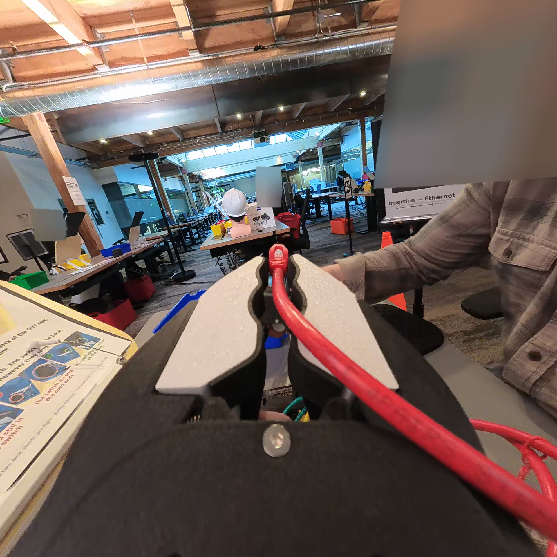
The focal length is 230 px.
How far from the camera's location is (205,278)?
149.43 inches

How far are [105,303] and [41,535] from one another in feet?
10.167

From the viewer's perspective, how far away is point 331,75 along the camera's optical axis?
385.5 cm

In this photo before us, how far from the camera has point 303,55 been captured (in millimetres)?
3217

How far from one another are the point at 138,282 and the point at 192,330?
3.702 metres

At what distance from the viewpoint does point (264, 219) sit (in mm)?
2172

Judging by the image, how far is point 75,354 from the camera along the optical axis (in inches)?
11.13

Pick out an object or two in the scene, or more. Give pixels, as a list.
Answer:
- red ethernet cord (339,364)

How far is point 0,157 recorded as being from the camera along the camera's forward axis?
4780 millimetres

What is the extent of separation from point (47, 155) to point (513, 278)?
17.029 feet

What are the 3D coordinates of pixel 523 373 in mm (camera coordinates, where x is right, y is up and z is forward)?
(325, -126, 310)

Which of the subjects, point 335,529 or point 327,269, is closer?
point 335,529

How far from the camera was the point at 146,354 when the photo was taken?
72 mm

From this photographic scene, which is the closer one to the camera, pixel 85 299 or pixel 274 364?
pixel 274 364

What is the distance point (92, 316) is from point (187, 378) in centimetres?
295.5

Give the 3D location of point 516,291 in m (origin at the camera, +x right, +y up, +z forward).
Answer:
(0.339, -0.019, 0.333)

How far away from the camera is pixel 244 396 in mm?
74

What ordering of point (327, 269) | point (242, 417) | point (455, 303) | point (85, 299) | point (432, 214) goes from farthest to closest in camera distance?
point (85, 299) → point (455, 303) → point (432, 214) → point (327, 269) → point (242, 417)
